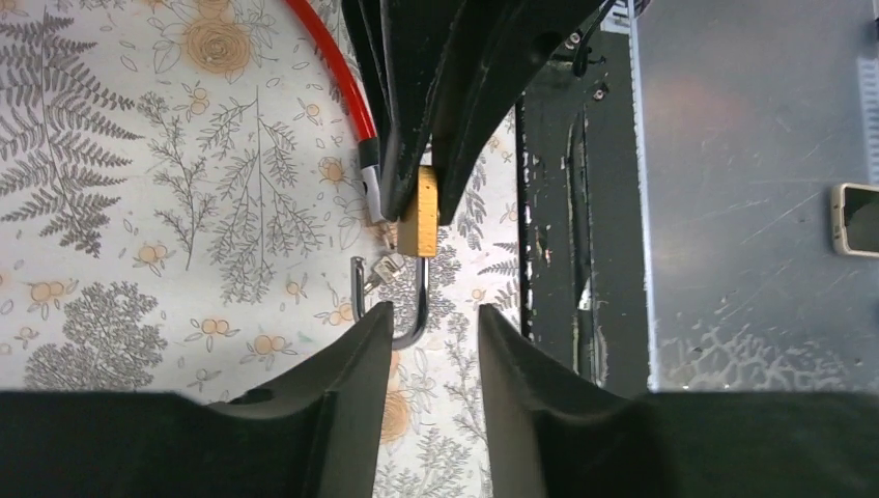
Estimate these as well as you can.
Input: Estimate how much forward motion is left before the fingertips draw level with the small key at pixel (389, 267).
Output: 12.6 centimetres
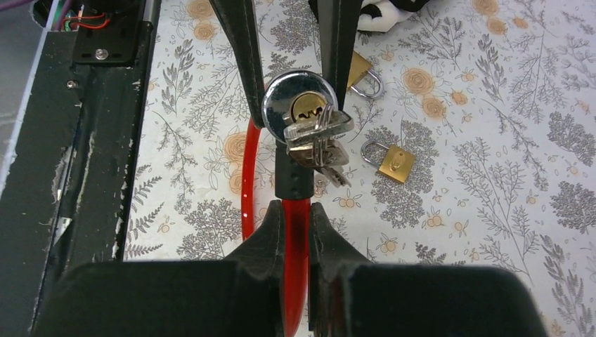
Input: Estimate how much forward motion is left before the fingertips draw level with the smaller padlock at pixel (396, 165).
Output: 13.8 centimetres
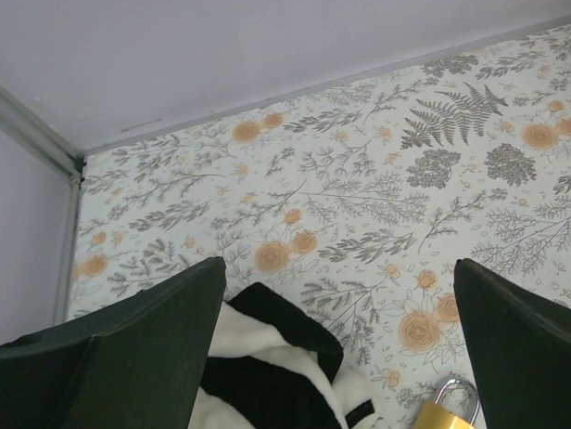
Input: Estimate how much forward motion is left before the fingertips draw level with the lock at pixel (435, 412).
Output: 0.8 centimetres
